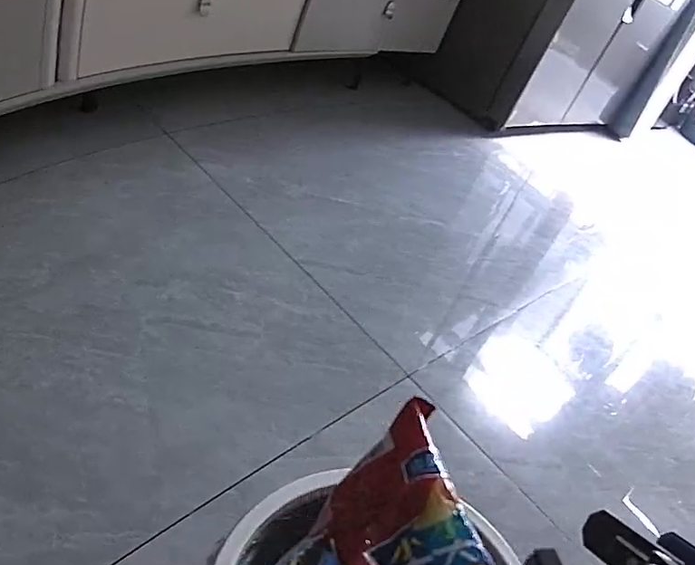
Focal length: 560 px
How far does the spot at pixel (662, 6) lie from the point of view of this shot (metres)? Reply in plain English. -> 1.68 m from the camera.
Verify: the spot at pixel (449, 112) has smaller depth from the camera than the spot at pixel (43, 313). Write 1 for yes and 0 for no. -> 0
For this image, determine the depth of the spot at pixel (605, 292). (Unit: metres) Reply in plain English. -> Its depth is about 1.25 m.
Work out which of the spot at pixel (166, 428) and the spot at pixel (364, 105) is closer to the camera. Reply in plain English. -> The spot at pixel (166, 428) is closest.
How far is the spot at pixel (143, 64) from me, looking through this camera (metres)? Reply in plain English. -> About 1.12 m.
